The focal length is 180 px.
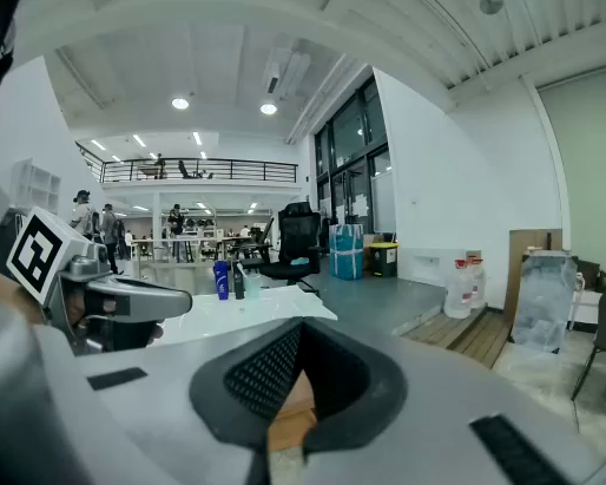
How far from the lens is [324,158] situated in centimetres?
544.9

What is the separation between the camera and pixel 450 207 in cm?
190.1

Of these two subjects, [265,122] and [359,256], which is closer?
[359,256]

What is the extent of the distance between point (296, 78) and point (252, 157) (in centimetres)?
306.6

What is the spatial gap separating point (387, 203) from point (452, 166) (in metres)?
1.56

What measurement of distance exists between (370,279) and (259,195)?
473.9cm

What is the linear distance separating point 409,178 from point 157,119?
7256 mm

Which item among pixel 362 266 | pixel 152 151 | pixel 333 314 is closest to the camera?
pixel 333 314

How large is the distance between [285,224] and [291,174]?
16.445 feet

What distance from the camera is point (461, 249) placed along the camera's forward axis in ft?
5.73

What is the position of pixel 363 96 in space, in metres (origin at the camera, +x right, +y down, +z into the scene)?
(1.527, -3.670, 3.507)

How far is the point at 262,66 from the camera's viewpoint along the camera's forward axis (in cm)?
335.8

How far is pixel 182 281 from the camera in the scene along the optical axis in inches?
77.43

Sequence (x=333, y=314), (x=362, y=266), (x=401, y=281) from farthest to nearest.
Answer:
1. (x=362, y=266)
2. (x=401, y=281)
3. (x=333, y=314)

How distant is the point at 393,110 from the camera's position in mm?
2470

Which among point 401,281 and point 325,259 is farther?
point 325,259

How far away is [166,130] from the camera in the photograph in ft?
14.29

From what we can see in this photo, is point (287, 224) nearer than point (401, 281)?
Yes

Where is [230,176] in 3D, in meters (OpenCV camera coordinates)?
(-2.479, -2.209, 5.563)

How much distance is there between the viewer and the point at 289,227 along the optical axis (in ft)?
6.76

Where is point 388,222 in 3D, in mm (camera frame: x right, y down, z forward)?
(1713, -384, 3332)

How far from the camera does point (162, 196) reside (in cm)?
475.9

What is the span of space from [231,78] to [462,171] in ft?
18.92
